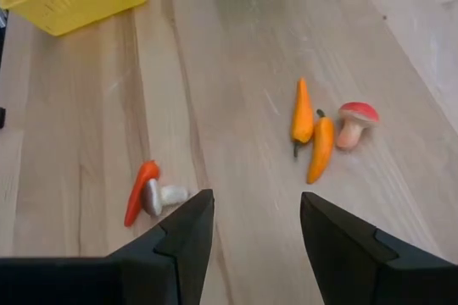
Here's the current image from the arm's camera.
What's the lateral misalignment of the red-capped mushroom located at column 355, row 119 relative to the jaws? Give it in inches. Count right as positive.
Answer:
3.0
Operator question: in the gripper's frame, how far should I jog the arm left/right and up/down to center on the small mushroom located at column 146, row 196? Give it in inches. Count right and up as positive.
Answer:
[-3.2, -2.1]
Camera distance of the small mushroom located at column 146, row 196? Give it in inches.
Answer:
8.7
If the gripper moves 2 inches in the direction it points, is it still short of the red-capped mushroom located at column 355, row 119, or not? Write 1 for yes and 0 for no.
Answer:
1
